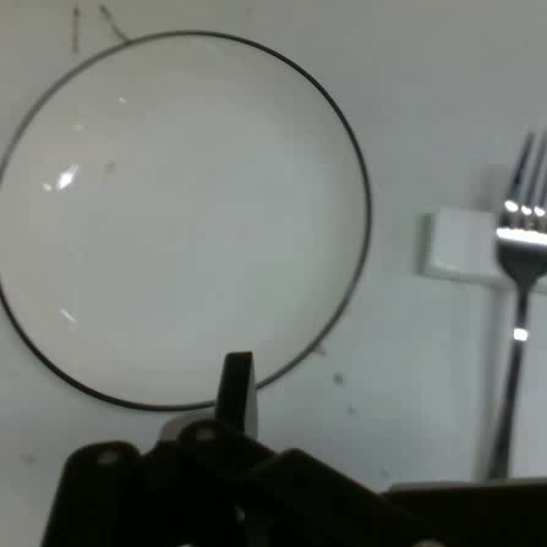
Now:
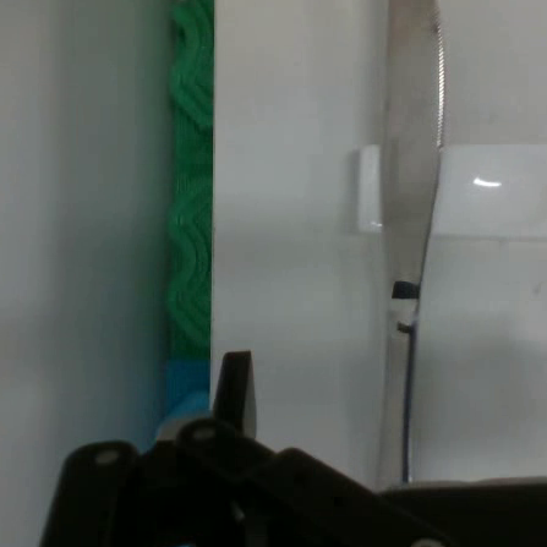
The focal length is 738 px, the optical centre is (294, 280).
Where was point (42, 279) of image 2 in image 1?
out of view
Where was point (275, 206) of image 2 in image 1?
out of view
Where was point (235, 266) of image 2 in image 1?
out of view
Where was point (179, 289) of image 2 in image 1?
out of view
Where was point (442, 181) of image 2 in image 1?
out of view
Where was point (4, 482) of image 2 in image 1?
out of view
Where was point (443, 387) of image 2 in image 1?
out of view
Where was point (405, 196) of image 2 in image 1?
out of view
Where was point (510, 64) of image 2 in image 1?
out of view
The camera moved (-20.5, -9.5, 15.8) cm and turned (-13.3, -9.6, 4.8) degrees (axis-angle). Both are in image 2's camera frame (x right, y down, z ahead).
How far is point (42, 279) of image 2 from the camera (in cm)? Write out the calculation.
Match in image 1: out of view, so can't triangulate
Depth by eye ≈ 44.0 cm
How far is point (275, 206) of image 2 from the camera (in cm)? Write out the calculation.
Match in image 1: out of view, so can't triangulate
Depth by eye ≈ 28.7 cm
